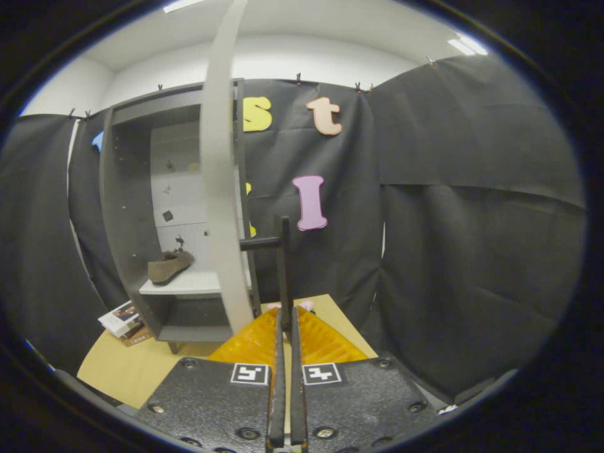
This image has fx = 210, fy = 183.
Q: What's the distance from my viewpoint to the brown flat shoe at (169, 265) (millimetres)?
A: I'd estimate 520 mm.
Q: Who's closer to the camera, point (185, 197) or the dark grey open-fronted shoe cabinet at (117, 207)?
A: the dark grey open-fronted shoe cabinet at (117, 207)
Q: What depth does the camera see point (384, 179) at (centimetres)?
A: Close to 111.4 cm.
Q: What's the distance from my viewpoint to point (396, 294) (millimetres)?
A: I'd say 1082 mm.
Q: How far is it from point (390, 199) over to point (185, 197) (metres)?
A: Roughly 1.023 m in a straight line.
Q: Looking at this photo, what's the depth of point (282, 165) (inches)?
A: 38.7 in, roughly.
